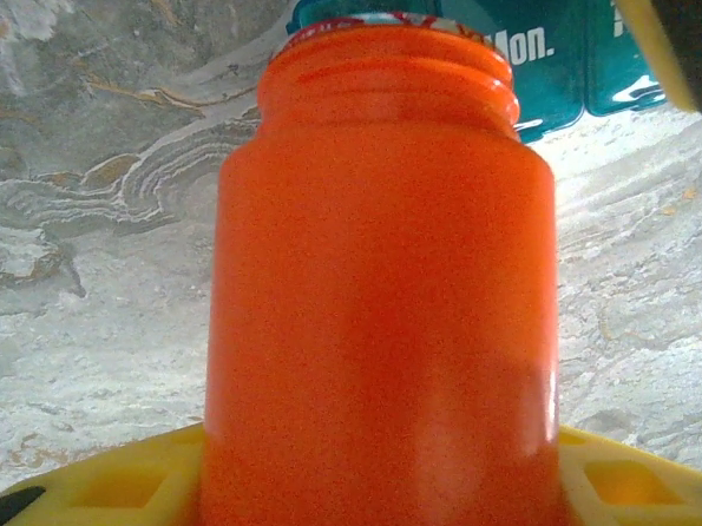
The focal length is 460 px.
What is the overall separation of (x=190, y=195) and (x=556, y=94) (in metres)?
0.10

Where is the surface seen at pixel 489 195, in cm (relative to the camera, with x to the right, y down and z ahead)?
(1.8, -0.9, 6.0)

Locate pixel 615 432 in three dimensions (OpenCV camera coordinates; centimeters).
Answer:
(11.7, 7.5, 19.9)

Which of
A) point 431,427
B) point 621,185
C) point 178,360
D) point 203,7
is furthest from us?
point 178,360

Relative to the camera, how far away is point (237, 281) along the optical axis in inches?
2.50

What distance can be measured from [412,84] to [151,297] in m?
0.11

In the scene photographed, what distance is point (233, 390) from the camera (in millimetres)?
62

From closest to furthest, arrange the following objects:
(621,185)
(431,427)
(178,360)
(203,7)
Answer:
(431,427), (203,7), (621,185), (178,360)

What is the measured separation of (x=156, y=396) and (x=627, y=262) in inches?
6.69

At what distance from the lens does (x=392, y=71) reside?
62 millimetres

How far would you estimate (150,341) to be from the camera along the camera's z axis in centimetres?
15.4

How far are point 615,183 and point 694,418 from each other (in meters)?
0.14

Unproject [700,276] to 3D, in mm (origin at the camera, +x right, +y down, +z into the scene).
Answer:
(122, 5, 156)

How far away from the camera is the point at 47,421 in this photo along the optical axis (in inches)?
6.68

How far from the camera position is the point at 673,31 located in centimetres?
5.9

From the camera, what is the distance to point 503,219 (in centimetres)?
6.1

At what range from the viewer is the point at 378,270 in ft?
0.18

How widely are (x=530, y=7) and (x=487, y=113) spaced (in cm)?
3.8

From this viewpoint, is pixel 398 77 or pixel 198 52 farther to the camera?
pixel 198 52

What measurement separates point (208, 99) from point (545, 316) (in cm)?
9.4

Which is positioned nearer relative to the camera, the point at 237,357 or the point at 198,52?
the point at 237,357

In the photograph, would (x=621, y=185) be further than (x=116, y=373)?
No

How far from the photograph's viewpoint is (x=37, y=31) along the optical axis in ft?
0.35
